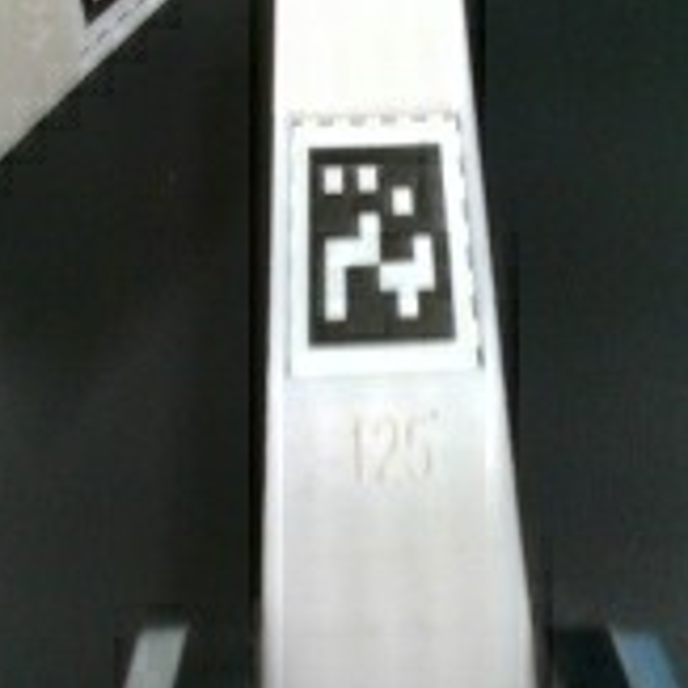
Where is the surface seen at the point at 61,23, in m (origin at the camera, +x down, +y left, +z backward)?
(-0.036, 0.056, -0.133)

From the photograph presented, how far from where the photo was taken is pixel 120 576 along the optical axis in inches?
4.28

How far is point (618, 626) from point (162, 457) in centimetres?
7.8

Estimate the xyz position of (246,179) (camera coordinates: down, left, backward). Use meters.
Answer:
(-0.019, 0.020, -0.135)

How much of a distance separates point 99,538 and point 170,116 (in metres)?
0.05

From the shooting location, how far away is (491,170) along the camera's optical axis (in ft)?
0.45

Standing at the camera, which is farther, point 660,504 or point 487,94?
point 487,94

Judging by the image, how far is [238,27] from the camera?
14.8cm

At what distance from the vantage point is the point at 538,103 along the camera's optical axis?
14.4cm

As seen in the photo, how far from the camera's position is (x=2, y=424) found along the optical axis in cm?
11.6

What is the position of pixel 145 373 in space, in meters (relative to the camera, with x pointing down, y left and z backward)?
(0.003, 0.036, -0.120)

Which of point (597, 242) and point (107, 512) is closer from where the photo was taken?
point (107, 512)

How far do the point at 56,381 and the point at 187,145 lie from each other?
37 millimetres

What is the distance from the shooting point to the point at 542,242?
0.13m

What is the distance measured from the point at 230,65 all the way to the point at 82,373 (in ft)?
0.16

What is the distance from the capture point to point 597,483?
0.12 metres

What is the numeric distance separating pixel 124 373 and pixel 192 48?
4.7cm

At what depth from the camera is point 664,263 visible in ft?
0.43

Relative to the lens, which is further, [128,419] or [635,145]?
[635,145]

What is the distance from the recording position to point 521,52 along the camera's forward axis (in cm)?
14.9

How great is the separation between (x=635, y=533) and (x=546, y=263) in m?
0.03
